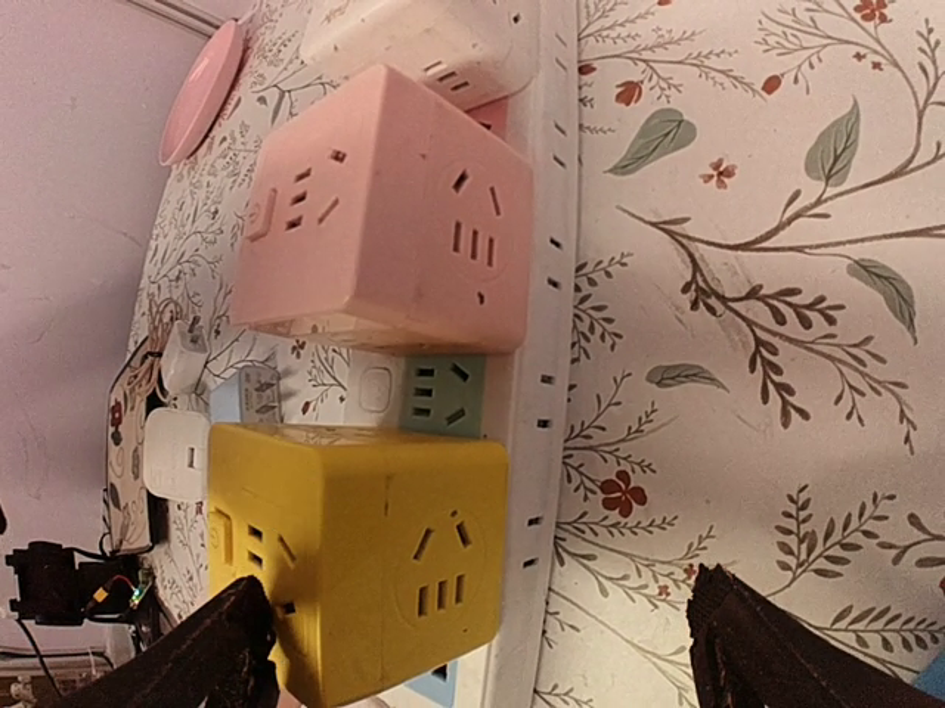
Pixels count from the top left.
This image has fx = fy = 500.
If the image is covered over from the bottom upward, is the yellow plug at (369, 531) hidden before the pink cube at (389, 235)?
Yes
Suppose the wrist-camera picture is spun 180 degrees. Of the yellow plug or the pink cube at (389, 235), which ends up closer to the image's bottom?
The pink cube
